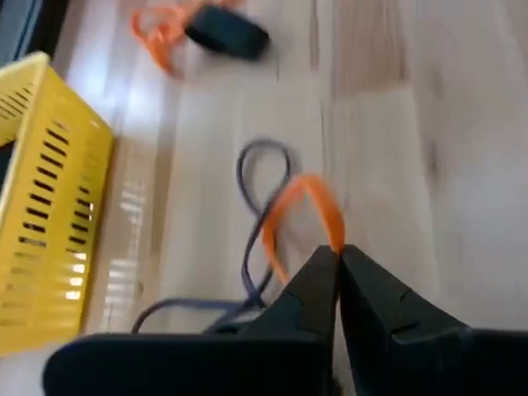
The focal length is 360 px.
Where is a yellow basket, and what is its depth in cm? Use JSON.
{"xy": [19, 281], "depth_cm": 15.6}
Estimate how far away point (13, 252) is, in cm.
15.4
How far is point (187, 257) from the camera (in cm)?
17.7
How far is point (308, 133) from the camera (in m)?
0.174
